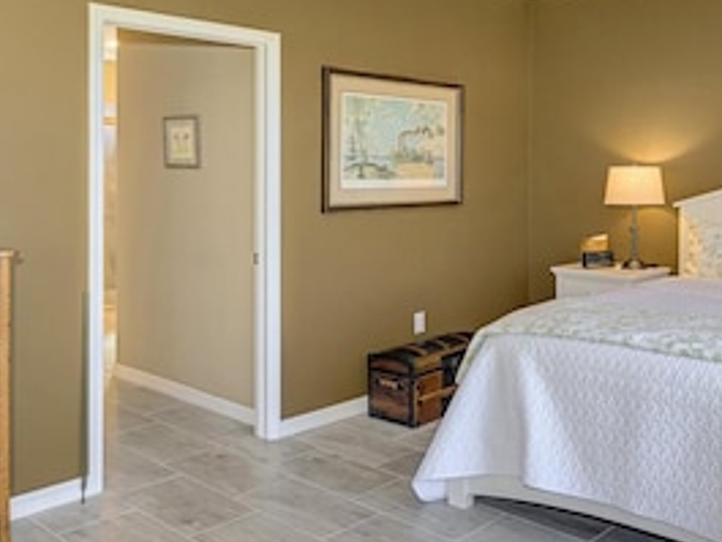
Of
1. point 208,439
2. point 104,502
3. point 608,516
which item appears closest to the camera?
point 608,516

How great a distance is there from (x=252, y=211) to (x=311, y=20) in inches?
42.9

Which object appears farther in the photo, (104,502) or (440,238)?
(440,238)

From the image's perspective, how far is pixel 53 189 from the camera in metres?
3.62

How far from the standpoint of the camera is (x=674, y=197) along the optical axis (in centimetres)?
489

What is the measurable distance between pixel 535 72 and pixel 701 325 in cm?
314

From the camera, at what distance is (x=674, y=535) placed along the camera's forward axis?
2830mm

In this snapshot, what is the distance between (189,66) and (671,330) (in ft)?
11.0

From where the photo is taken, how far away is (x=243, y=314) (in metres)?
4.78

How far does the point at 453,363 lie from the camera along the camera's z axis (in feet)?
15.9

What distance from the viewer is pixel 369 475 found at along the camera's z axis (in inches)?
154

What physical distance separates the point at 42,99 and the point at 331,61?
1526 mm

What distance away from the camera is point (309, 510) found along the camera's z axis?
3.57 metres

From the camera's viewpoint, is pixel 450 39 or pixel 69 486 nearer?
pixel 69 486

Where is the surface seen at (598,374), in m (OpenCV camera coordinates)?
(0.88, 0.38, 2.94)

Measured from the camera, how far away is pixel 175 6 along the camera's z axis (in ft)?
12.7

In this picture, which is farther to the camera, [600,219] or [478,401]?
[600,219]

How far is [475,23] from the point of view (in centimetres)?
523

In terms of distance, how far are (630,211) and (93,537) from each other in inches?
138

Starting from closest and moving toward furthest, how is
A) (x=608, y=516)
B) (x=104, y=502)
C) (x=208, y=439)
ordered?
(x=608, y=516), (x=104, y=502), (x=208, y=439)

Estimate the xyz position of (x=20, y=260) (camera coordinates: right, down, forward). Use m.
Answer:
(-1.32, -0.07, 3.59)

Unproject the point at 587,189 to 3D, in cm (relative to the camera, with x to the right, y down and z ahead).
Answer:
(158, -56, 540)

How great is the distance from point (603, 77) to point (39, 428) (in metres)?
3.79
